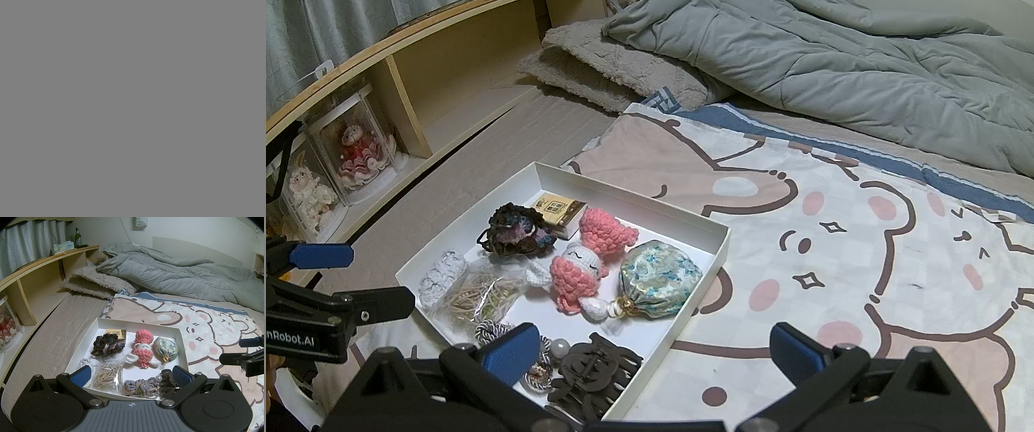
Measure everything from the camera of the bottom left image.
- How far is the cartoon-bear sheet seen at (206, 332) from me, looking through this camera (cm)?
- 46.8 centimetres
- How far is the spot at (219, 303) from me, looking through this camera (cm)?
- 70.2 centimetres
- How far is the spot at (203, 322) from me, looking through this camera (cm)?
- 51.8 centimetres
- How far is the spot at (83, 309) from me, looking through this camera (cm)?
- 61.2 centimetres
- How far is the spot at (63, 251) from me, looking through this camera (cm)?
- 66.8 centimetres
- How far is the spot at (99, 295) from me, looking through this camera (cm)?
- 68.8 centimetres
